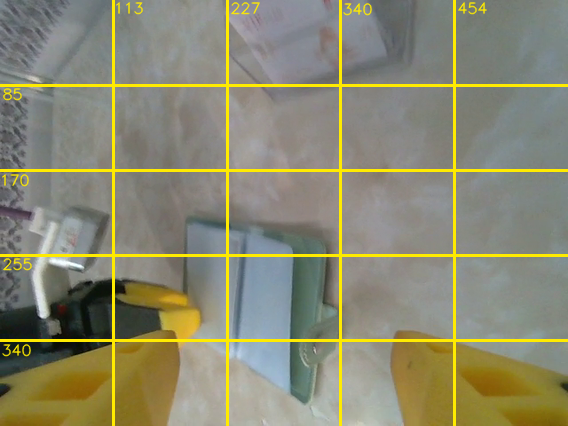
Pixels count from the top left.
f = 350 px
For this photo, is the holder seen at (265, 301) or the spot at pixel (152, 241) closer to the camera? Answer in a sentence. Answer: Of the holder seen at (265, 301) and the spot at pixel (152, 241), the one in front from the camera's view is the holder seen at (265, 301).
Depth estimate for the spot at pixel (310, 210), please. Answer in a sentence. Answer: The depth of the spot at pixel (310, 210) is 23 centimetres.
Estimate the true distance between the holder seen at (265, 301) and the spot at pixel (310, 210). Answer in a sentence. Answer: The 3D distance between the holder seen at (265, 301) and the spot at pixel (310, 210) comes to 7 centimetres.
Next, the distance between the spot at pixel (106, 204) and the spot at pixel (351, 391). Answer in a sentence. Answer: A straight line from the spot at pixel (106, 204) to the spot at pixel (351, 391) would be 42 centimetres long.
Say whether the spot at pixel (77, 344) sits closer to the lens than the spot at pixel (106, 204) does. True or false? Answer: True.
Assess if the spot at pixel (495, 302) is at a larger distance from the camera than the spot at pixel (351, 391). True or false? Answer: False.
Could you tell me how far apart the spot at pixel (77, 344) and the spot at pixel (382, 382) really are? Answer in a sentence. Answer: Between the spot at pixel (77, 344) and the spot at pixel (382, 382), the distance is 20 centimetres.
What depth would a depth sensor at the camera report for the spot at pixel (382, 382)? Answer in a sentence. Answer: Judging by eye, the spot at pixel (382, 382) is 19 centimetres from the camera.
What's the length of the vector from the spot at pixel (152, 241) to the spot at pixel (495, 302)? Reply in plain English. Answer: Straight-line distance, the spot at pixel (152, 241) to the spot at pixel (495, 302): 33 centimetres.
